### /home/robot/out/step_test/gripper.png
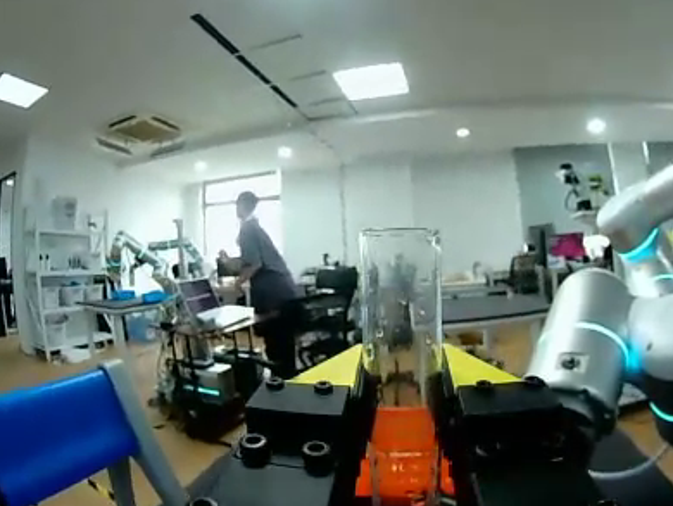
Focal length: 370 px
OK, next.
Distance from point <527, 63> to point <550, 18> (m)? 0.72 m or so.
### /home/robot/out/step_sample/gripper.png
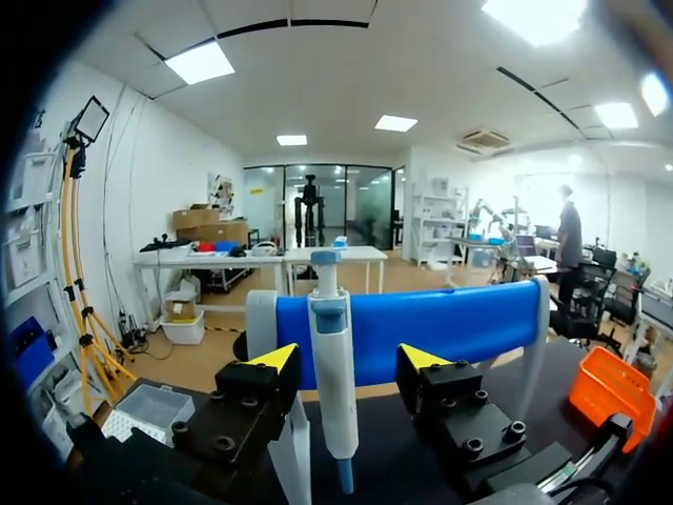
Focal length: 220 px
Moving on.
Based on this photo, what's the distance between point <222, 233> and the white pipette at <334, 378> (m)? ~3.01 m
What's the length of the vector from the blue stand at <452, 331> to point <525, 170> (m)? Around 6.23 m, point to point.
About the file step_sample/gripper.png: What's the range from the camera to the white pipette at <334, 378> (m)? Roughly 0.11 m from the viewpoint.
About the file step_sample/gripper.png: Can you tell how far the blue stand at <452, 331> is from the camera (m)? I'd estimate 0.16 m.
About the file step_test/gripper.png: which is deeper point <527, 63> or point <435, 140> Looks like point <435, 140>.
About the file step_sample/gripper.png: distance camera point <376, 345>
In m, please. Its depth is about 0.15 m.
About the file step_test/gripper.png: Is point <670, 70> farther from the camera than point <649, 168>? Nope
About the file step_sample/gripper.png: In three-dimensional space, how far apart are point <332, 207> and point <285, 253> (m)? Best guess: 4.16 m.
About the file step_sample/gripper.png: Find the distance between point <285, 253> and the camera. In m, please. About 1.78 m.
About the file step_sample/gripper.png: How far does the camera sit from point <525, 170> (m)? It's about 3.92 m away.
